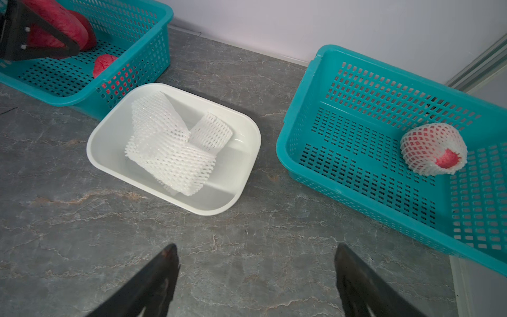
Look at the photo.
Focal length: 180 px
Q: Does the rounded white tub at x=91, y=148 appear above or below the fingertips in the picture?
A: The rounded white tub at x=91, y=148 appears above the fingertips in the picture.
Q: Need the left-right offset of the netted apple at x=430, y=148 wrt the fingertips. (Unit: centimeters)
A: Something like 29.3 cm to the right.
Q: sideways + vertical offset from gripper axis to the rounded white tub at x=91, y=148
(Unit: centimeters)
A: Go 24.1 cm to the left and 2.2 cm down.
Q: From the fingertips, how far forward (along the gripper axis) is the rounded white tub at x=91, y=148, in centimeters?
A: About 17.1 cm.
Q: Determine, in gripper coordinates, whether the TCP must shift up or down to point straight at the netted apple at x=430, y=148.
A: For pointing at the netted apple at x=430, y=148, the required vertical shift in gripper coordinates is down.
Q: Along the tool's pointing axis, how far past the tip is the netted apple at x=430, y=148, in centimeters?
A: Roughly 21.1 cm.
